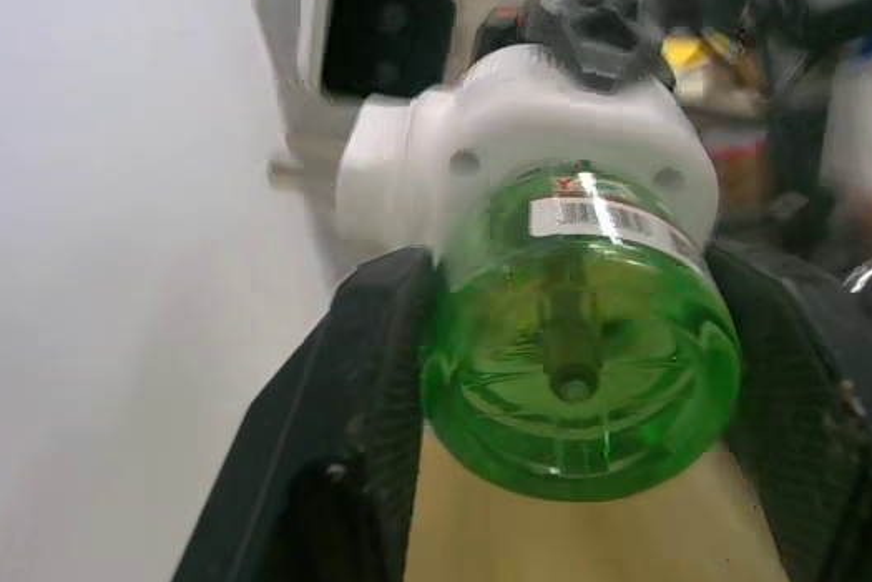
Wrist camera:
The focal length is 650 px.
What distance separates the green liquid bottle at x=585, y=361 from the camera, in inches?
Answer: Roughly 3.5 inches
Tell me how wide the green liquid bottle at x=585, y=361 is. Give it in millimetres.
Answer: Roughly 39 millimetres
